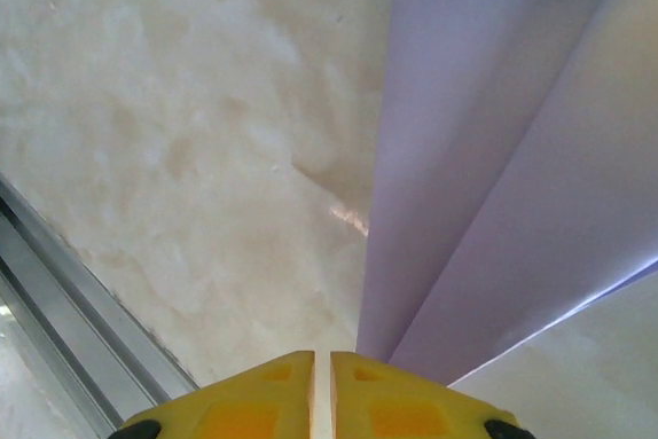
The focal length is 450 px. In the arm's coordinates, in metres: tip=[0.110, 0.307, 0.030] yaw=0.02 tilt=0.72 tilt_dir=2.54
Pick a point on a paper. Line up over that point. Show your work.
Paper: pixel (493, 153)
Spot straight below the gripper: (376, 341)
Error right in the image ~ 0.027 m
Error up in the image ~ 0.045 m
Image right, in the arm's axes = (cos(yaw), sin(yaw)) = (cos(0.02), sin(0.02)) = (1.000, 0.020)
Image up, in the arm's axes = (-sin(yaw), cos(yaw)) = (-0.020, 1.000)
Move = error right * image right + error up * image up = 0.027 * (1.000, 0.020) + 0.045 * (-0.020, 1.000) = (0.026, 0.046) m
Target = tip + move = (0.110, 0.307) + (0.026, 0.046) = (0.136, 0.353) m
Length of the move = sqrt(0.026**2 + 0.046**2) = 0.053 m
Lined up to begin with (within 0.02 m)? 0.053 >= 0.02, so no
